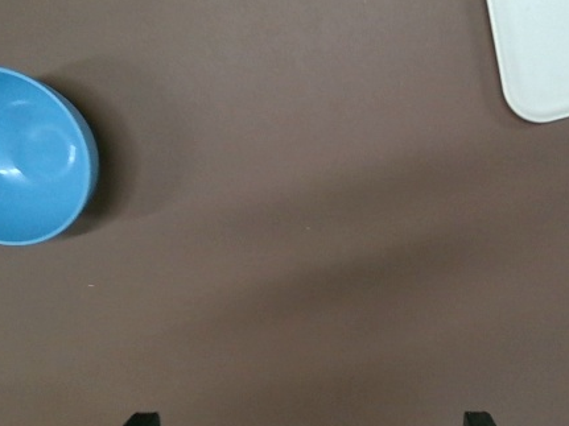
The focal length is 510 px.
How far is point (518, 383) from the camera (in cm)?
48.8
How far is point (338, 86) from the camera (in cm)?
41.7
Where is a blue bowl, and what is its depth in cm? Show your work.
Pixel: (8, 154)
Endpoints: (8, 70), (8, 244)
Size in the image = 244 - 70 = 174 px
Real size ≈ 13.3 cm
Depth = focal length · real size / size in the image = 510 · 13.3 / 174 = 39.0 cm
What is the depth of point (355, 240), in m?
0.45
